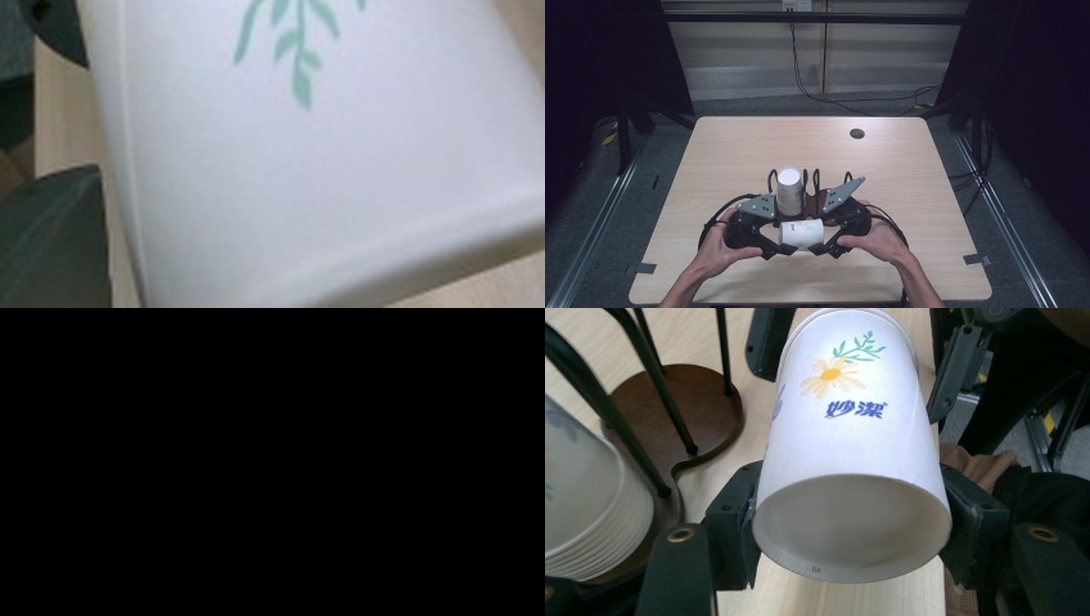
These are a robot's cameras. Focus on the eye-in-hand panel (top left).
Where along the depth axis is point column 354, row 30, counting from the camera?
approx. 6.6 cm
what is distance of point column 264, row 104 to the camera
approx. 6.5 cm
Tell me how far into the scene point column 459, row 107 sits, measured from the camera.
approx. 6.3 cm
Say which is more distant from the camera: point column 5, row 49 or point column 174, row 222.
point column 5, row 49
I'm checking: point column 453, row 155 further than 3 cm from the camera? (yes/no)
yes
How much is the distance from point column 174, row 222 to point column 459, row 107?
approx. 2.9 cm
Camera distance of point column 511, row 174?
approx. 6.0 cm
